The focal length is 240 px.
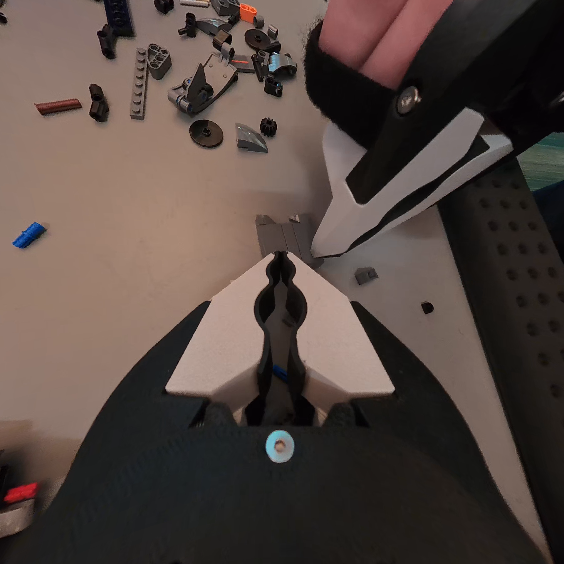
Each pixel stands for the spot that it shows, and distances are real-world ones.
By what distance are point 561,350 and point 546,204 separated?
0.19m

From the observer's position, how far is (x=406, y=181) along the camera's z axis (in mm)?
89

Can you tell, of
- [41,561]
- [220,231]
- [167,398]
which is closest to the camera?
[41,561]

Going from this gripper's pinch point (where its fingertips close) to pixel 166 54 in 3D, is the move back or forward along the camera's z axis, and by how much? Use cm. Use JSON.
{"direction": "forward", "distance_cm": 2.7}

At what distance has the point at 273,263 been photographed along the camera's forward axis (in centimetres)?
12.2

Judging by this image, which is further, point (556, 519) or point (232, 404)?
point (556, 519)

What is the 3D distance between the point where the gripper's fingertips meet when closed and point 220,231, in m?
0.05

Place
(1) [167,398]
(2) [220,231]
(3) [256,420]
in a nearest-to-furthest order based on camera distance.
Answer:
(1) [167,398], (3) [256,420], (2) [220,231]

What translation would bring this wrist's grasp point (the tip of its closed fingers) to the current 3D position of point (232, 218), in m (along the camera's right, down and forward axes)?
(-0.035, -0.029, 0.013)

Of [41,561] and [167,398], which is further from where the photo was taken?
[167,398]

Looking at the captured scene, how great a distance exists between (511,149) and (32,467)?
0.25 meters

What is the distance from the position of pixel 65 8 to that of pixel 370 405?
320 mm

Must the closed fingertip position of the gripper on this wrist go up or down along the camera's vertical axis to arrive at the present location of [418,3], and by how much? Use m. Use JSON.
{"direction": "up", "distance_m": 0.064}

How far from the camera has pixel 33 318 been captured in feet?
0.40

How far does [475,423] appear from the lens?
0.552 ft

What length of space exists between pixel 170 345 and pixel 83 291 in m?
0.09

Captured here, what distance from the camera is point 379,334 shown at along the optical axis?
0.265ft

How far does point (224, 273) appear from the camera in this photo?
0.15 metres

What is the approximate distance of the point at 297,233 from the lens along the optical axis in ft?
0.56

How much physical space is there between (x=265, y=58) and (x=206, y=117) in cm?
8.2

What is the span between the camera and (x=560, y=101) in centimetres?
7.2

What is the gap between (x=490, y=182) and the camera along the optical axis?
0.699 ft

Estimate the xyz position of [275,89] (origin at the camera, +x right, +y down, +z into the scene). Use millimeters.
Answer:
(-5, -163, 200)

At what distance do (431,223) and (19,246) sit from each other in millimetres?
288

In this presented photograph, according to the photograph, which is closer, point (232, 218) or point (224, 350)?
point (224, 350)

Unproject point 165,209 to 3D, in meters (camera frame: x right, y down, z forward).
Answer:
(-0.076, -0.047, 0.155)

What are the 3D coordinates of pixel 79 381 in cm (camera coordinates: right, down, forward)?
(-10.2, 5.0, 11.9)
